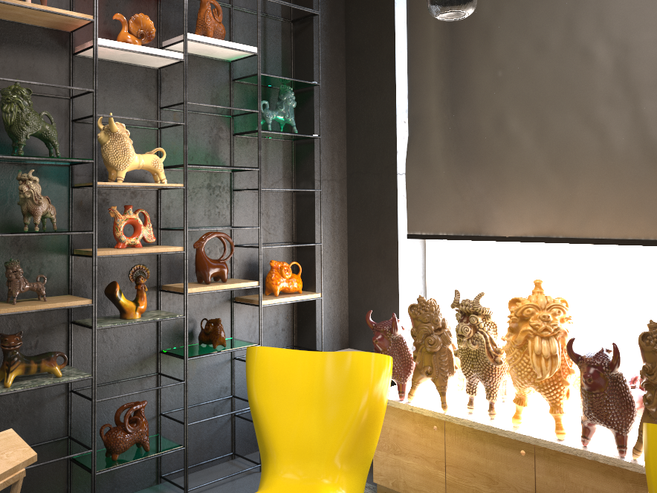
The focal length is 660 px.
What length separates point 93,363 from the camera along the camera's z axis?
311 cm

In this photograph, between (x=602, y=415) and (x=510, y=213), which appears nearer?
(x=602, y=415)

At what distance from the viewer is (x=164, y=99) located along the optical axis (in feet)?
11.9

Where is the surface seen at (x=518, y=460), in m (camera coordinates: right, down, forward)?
(0.81, 0.91, 2.93)

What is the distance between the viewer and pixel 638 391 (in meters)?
2.78

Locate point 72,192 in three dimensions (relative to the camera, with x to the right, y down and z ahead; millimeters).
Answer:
(-1284, -268, 3264)

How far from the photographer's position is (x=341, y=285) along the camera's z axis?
14.5 feet

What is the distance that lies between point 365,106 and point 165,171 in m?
1.40

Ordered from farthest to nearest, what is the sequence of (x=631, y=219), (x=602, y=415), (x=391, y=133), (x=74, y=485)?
(x=391, y=133), (x=74, y=485), (x=631, y=219), (x=602, y=415)

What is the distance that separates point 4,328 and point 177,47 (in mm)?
1704

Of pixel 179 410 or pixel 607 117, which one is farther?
pixel 179 410

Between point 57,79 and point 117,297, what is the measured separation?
112cm

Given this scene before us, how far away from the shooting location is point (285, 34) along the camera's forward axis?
4224 mm

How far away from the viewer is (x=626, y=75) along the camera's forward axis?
3.09 meters

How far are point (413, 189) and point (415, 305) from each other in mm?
1005

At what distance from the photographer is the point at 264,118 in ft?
12.9

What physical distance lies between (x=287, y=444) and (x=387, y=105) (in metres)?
2.23

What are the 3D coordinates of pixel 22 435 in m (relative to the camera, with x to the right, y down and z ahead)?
(-1.44, 0.89, 3.17)

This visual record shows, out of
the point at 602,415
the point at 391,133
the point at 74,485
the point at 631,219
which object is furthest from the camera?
the point at 391,133

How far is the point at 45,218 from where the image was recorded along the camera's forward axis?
306 centimetres

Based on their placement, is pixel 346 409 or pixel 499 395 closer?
pixel 346 409

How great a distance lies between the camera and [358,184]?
433cm

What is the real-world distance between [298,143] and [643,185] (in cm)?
211
